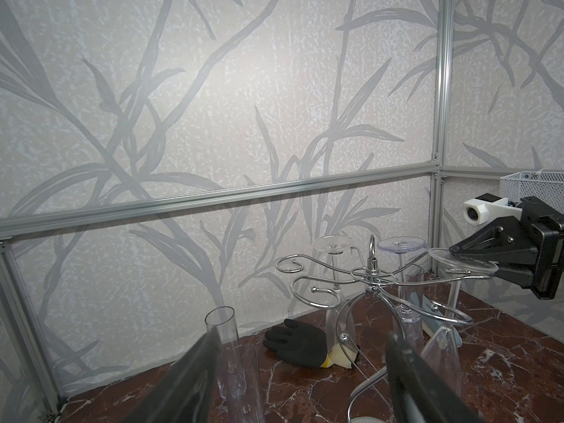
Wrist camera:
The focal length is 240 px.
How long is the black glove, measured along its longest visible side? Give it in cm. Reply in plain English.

About 17.5 centimeters.

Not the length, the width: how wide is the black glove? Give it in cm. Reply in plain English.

Roughly 11.1 centimeters.

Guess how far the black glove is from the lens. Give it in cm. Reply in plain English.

The depth is 60.3 centimeters.

